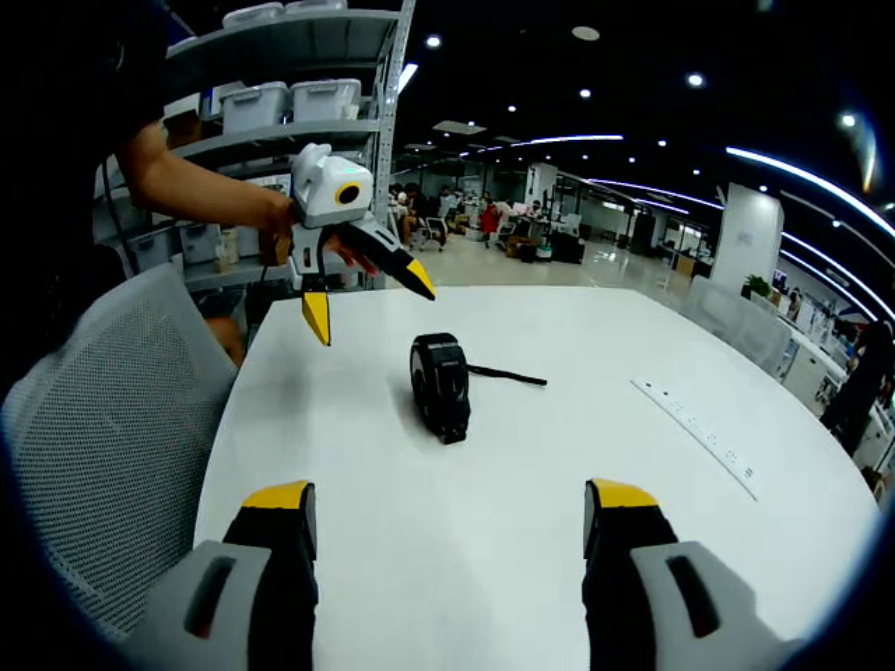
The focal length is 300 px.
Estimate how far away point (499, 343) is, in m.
0.49
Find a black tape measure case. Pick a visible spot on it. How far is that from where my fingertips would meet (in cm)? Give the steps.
Where the fingertips would meet: at (465, 481), depth ~ 12.5 cm
Black tape measure case: at (439, 373), depth ~ 27.6 cm
Ahead = object depth - fingertip depth = 27.6 - 12.5 = 15.1 cm
Right of the fingertips ~ -2.0 cm
Down from the fingertips ~ -3.6 cm
Distance = sqrt(ahead**2 + right**2 + down**2) = sqrt(15.1**2 + (-2.0)**2 + (-3.6)**2) = 15.7 cm
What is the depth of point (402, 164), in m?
5.53
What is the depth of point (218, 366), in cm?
31.7
